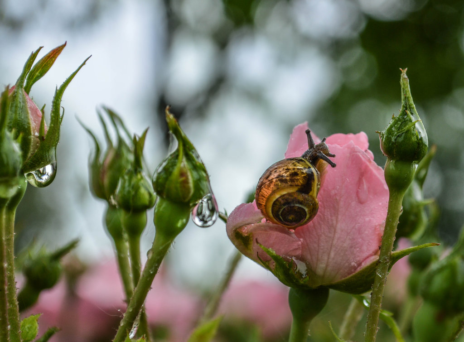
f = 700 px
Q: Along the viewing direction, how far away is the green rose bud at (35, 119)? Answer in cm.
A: 17.7 centimetres
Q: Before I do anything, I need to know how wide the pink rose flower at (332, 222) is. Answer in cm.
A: 4.0 centimetres
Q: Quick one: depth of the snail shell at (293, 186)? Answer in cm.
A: 17.3 centimetres
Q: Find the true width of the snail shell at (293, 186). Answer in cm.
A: 1.5 centimetres
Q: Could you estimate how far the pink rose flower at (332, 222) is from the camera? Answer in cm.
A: 18.7 centimetres
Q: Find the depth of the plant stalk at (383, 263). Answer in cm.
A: 16.8 centimetres
